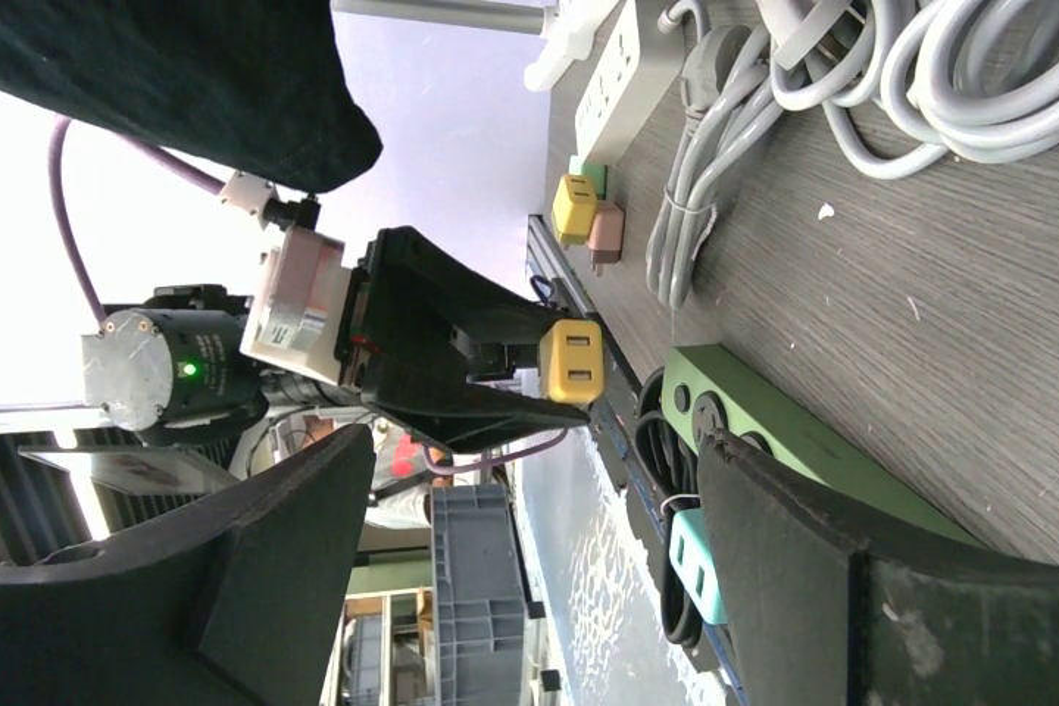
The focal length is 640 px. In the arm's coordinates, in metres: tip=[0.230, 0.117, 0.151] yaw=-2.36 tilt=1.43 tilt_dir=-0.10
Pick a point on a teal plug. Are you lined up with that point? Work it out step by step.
Teal plug: pixel (692, 562)
Going straight down, the gripper lands at: (1026, 421)
Gap right in the image ~ -0.066 m
Gap up in the image ~ -0.055 m
Image right, in the arm's axes = (cos(yaw), sin(yaw)) = (cos(-2.36), sin(-2.36)) = (-0.710, -0.704)
Image up, in the arm's axes = (-sin(yaw), cos(yaw)) = (0.704, -0.710)
Move = gap right * image right + gap up * image up = -0.066 * (-0.710, -0.704) + (-0.055) * (0.704, -0.710) = (0.008, 0.086) m
Target = tip + move = (0.230, 0.117) + (0.008, 0.086) = (0.238, 0.203) m
Distance to move = sqrt(0.008**2 + 0.086**2) = 0.086 m
Lined up (within 0.02 m)? 0.086 >= 0.02, so no
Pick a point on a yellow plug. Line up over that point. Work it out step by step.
Yellow plug: pixel (571, 346)
Going straight down, the gripper lands at: (1026, 421)
Gap right in the image ~ -0.162 m
Gap up in the image ~ 0.024 m
Image right, in the arm's axes = (cos(yaw), sin(yaw)) = (cos(-2.36), sin(-2.36)) = (-0.710, -0.704)
Image up, in the arm's axes = (-sin(yaw), cos(yaw)) = (0.704, -0.710)
Move = gap right * image right + gap up * image up = -0.162 * (-0.710, -0.704) + 0.024 * (0.704, -0.710) = (0.132, 0.097) m
Target = tip + move = (0.230, 0.117) + (0.132, 0.097) = (0.362, 0.214) m
Distance to move = sqrt(0.132**2 + 0.097**2) = 0.164 m
Lined up before moving (within 0.02 m)? 0.164 >= 0.02, so no
